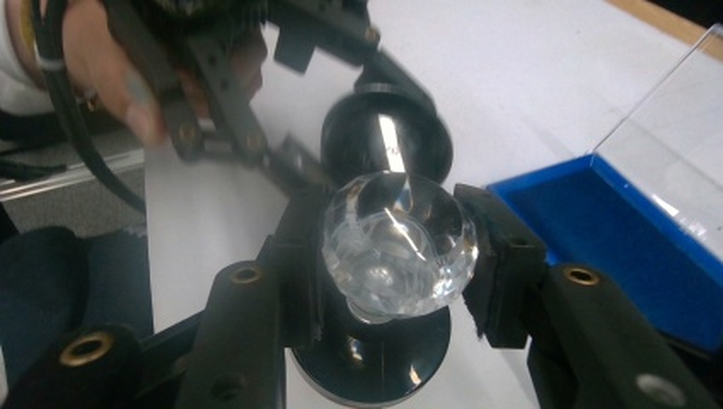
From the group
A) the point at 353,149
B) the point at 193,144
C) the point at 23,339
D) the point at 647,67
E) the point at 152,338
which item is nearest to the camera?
the point at 152,338

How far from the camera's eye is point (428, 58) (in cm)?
33.5

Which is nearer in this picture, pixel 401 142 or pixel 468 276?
pixel 468 276

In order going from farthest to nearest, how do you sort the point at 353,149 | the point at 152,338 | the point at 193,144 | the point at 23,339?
1. the point at 23,339
2. the point at 353,149
3. the point at 193,144
4. the point at 152,338

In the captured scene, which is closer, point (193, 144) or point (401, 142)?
point (193, 144)

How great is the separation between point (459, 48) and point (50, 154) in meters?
1.359

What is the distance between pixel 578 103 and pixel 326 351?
299 millimetres

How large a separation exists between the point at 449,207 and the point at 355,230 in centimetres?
2.2

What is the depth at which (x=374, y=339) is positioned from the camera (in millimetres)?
98

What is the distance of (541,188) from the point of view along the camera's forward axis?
220 millimetres

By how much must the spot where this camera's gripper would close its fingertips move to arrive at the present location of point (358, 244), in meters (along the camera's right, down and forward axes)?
(-0.009, 0.002, -0.031)

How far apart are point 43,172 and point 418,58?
4.198 feet

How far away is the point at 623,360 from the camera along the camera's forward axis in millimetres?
50

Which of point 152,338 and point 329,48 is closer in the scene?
point 152,338

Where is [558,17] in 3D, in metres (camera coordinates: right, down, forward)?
(0.210, -0.198, 0.391)

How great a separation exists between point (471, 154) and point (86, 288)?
0.267 m

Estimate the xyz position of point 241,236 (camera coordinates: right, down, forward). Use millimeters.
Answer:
(-69, 18, 213)

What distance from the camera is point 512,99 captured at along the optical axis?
0.299 metres

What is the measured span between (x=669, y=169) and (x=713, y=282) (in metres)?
0.100

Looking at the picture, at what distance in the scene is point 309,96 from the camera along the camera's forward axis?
11.70 inches

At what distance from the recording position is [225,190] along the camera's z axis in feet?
0.768

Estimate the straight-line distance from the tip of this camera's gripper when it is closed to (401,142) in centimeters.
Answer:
5.1

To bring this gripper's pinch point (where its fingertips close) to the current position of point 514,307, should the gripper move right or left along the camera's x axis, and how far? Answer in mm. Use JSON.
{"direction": "right", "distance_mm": 23}

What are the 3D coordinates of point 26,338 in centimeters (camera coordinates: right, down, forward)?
(-18.5, 7.4, 20.4)

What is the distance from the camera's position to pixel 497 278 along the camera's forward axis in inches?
3.03

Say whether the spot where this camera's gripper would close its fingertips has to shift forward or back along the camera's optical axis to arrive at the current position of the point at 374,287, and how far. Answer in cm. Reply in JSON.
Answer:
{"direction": "back", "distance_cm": 3.4}

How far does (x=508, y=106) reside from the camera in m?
0.293
